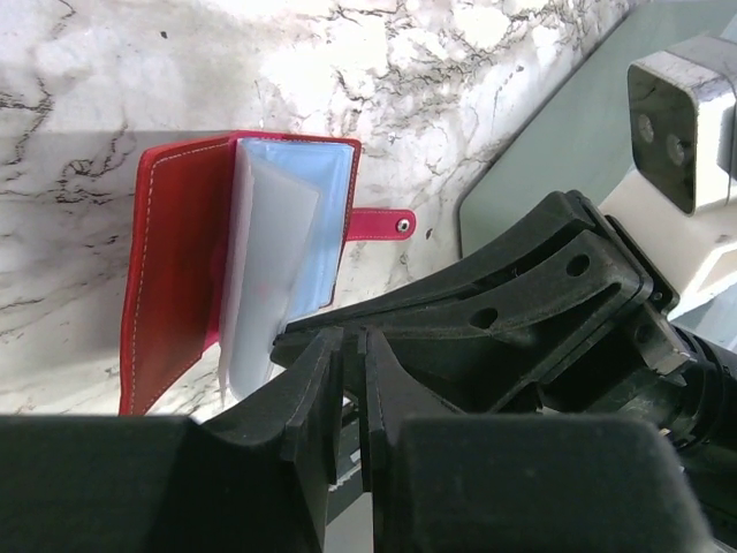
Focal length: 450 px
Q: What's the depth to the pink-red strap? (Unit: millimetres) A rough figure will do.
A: 292mm
